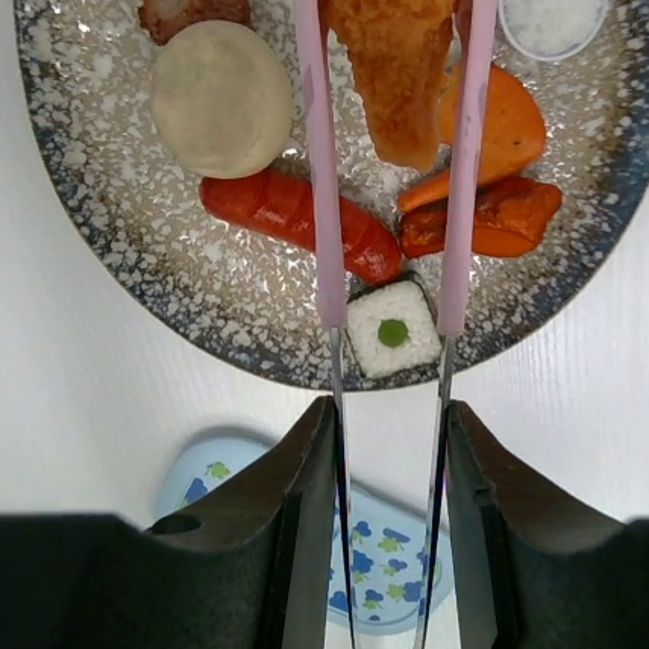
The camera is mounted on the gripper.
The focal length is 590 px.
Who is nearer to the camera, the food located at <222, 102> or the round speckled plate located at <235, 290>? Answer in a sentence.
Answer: In the depth comparison of the food located at <222, 102> and the round speckled plate located at <235, 290>, the closer one is the food.
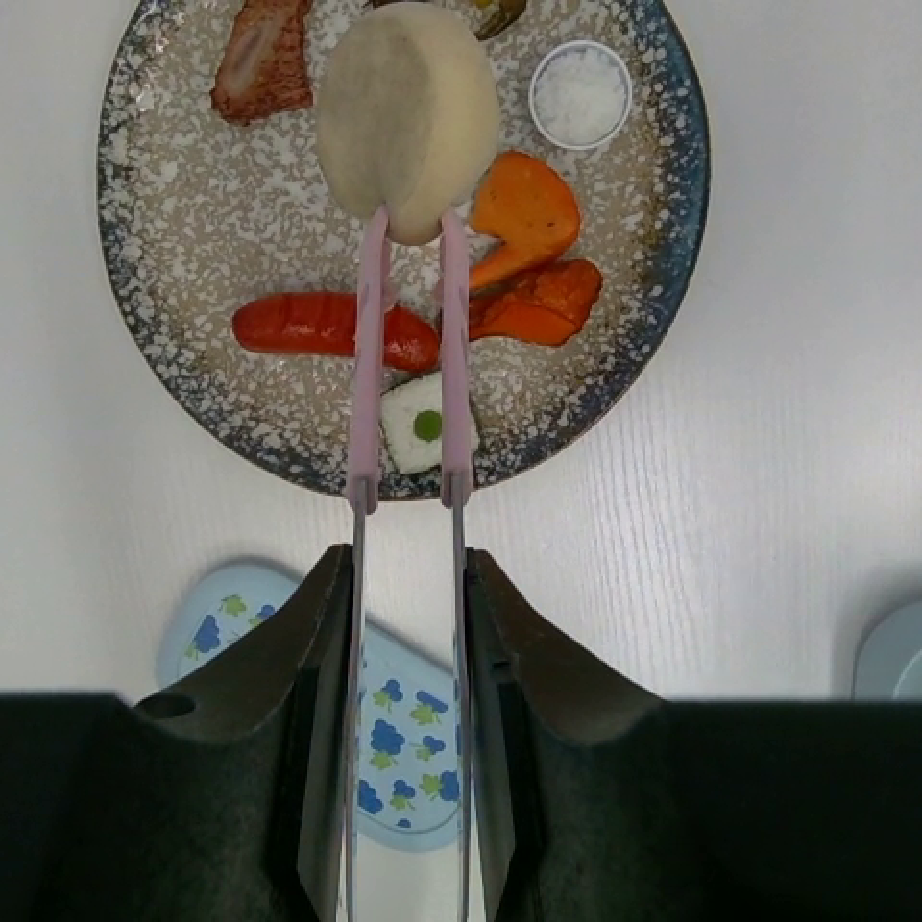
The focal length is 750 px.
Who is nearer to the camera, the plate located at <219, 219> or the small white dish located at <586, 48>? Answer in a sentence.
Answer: In the depth comparison of the plate located at <219, 219> and the small white dish located at <586, 48>, the closer one is the small white dish.
